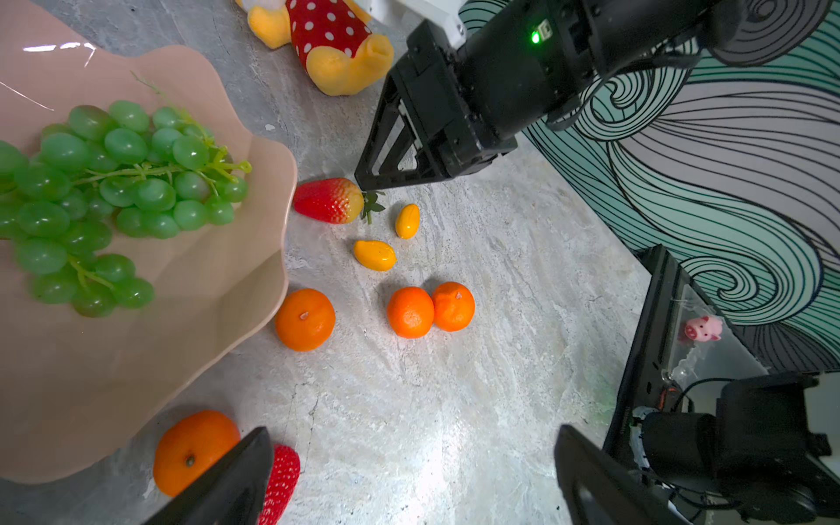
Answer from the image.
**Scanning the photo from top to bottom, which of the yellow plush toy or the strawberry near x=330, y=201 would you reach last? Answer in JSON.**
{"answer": "the strawberry"}

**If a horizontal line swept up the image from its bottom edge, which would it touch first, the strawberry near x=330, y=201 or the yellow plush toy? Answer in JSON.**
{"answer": "the strawberry"}

